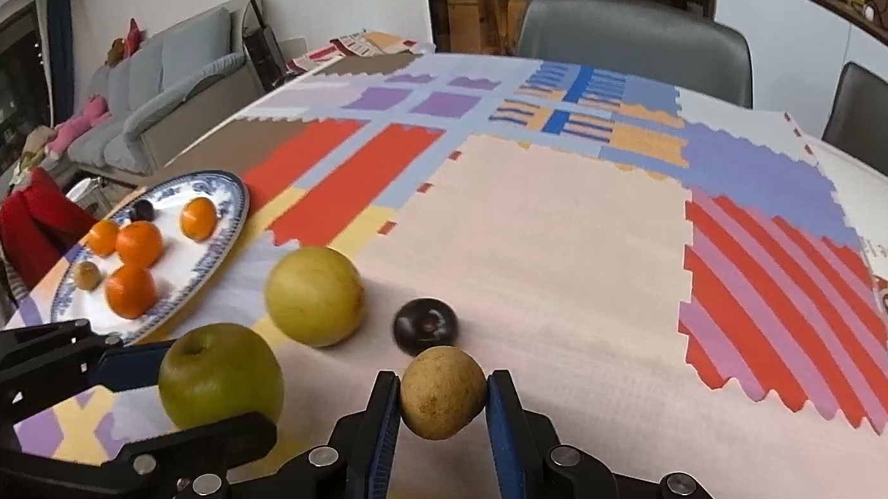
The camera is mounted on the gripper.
The width of the small tan fruit at (442,383) is 2.6 cm.
distance from the small tan fruit at (442,383) to the blue-patterned white plate at (186,261) is roughly 23.7 cm
Of the blue-patterned white plate and the small tan fruit at (442,383), the camera is closer to the small tan fruit.
